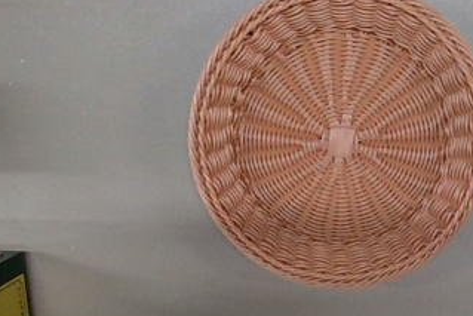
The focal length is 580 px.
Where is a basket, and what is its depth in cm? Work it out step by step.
Position in the image: (341, 122)
Opposite edges: (233, 242), (449, 26)
Size in the image = √((449 - 233)² + (242 - 26)²) = 305 px
True size ≈ 29.1 cm
Depth = focal length · true size / size in the image = 580 · 29.1 / 305 = 55.3 cm
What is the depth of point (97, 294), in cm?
65.9
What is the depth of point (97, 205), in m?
0.63
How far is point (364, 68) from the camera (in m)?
0.58
